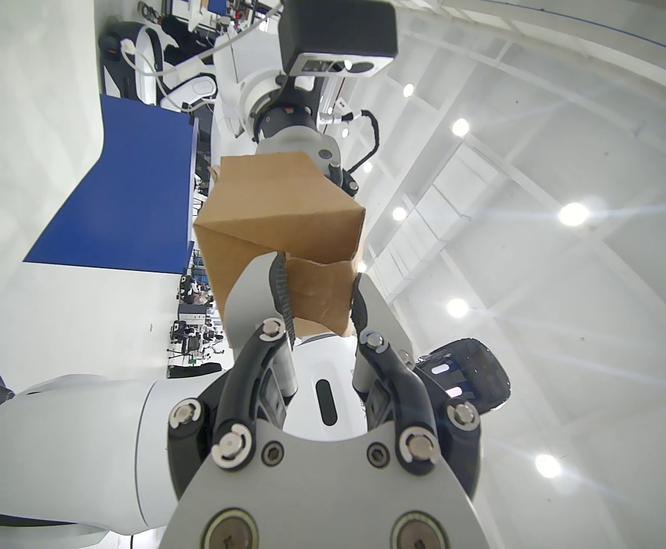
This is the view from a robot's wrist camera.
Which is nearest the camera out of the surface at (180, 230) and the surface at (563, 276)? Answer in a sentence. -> The surface at (180, 230) is the nearer one.
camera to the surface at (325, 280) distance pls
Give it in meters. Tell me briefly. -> Depth: 0.14 metres.
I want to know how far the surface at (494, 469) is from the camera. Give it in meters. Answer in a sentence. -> That's 3.85 metres.
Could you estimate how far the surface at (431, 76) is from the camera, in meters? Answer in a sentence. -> It's 5.24 metres away.
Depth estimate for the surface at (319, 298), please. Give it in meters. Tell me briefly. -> Looks like 0.14 metres.
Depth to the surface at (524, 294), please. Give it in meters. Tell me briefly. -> Somewhere near 4.10 metres.
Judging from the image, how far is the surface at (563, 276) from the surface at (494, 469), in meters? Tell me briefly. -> Close to 3.33 metres.
